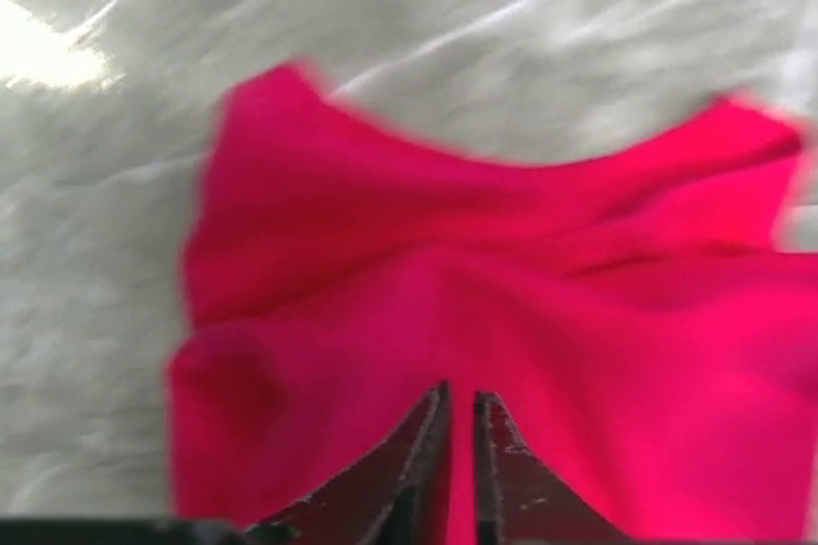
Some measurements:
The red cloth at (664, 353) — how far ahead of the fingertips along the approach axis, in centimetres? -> Approx. 4.8cm.
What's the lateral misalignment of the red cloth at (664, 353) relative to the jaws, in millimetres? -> 57mm to the right, more or less.
